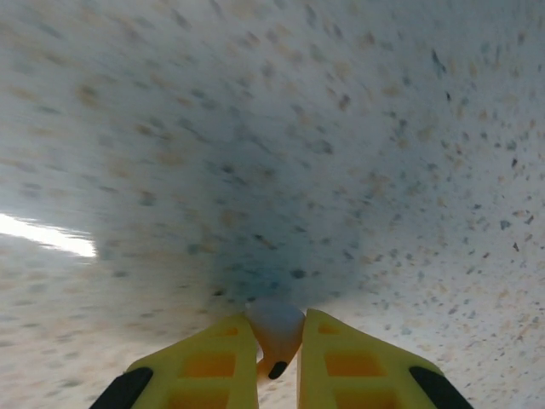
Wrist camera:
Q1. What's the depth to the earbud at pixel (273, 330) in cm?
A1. around 8.7 centimeters

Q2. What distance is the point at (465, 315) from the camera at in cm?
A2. around 12.0 centimeters

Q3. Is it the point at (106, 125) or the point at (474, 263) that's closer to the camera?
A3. the point at (106, 125)

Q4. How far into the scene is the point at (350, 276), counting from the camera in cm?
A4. around 10.1 centimeters

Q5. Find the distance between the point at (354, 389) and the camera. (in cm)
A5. around 5.8 centimeters

